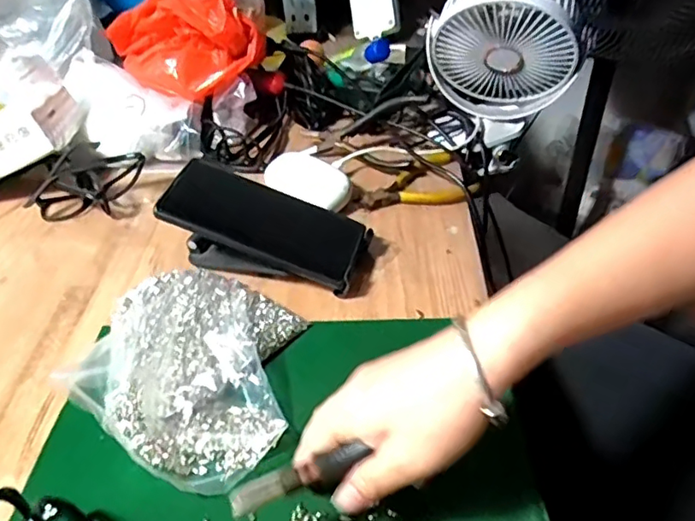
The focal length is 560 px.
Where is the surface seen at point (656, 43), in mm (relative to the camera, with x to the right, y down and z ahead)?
(515, -362, 932)

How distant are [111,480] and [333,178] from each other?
1.052ft

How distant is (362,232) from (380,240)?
0.107 feet

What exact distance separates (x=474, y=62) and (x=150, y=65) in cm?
36.4

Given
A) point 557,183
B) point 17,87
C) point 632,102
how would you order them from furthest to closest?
point 557,183
point 632,102
point 17,87

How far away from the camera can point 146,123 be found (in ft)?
1.981

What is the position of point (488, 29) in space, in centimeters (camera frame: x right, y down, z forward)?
(13.9, -22.8, 55.3)

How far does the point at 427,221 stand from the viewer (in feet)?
1.721

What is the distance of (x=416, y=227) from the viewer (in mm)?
519

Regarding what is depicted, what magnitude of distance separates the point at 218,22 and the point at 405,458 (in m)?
0.509

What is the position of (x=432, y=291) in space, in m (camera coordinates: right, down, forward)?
(0.069, 0.026, 0.459)

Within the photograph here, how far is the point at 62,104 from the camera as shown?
596 millimetres

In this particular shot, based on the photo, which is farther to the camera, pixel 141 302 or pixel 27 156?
pixel 27 156

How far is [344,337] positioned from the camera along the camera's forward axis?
428mm

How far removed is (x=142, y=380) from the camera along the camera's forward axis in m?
0.385

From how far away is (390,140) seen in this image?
631mm

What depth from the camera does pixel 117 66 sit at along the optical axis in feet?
2.196

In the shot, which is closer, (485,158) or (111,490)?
(111,490)

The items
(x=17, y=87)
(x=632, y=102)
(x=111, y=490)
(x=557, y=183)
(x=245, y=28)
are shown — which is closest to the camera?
(x=111, y=490)

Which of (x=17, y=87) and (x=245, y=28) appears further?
(x=245, y=28)

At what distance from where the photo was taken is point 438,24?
1.922ft

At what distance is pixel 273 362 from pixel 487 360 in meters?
0.194
